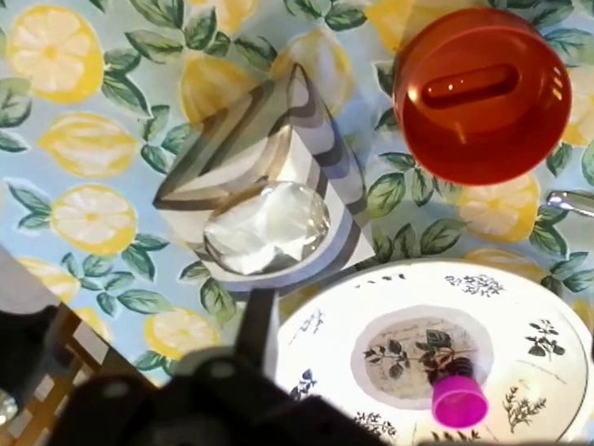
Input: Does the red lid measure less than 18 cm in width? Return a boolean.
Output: True
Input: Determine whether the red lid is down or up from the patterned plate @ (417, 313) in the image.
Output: Up
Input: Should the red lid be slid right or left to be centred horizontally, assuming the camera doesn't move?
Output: Left
